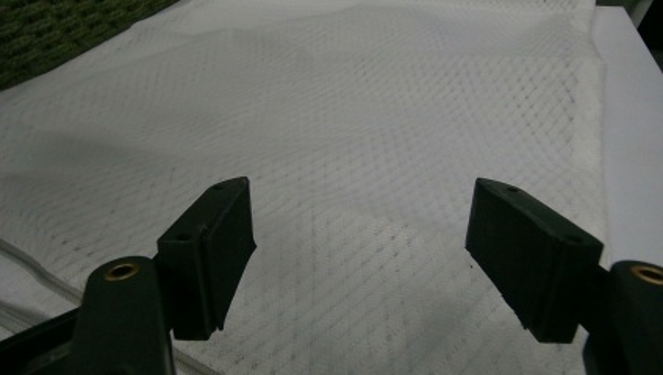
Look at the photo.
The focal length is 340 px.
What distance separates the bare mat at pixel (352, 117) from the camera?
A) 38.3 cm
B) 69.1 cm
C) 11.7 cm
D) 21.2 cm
D
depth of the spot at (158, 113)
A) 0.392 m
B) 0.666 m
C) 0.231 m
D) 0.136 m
C
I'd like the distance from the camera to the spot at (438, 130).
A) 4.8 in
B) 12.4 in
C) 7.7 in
C
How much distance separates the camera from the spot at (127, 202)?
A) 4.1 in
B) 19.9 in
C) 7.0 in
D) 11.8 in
C
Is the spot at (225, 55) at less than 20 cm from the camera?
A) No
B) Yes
A
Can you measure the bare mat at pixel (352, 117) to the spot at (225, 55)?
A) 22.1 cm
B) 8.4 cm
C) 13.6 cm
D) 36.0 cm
C
